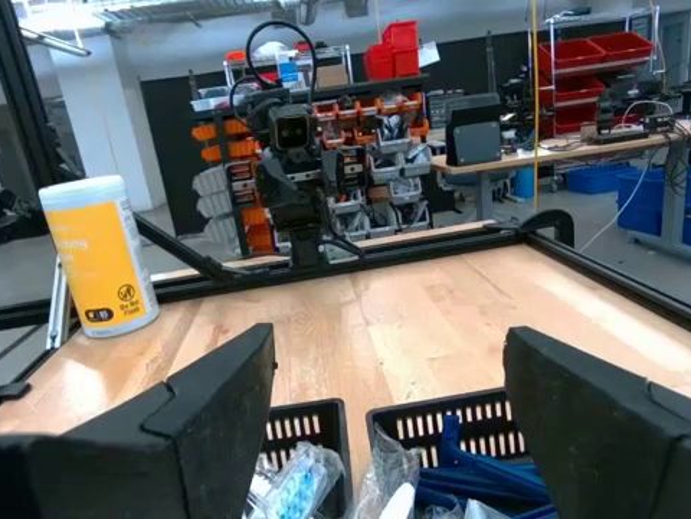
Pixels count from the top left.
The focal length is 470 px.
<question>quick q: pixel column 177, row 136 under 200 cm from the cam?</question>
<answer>nope</answer>
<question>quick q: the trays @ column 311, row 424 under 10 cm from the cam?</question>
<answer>nope</answer>
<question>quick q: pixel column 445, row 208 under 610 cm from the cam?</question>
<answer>yep</answer>
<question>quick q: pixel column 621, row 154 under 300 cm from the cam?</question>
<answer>yep</answer>
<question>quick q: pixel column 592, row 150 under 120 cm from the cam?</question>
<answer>nope</answer>
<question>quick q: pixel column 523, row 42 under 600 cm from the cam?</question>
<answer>yep</answer>
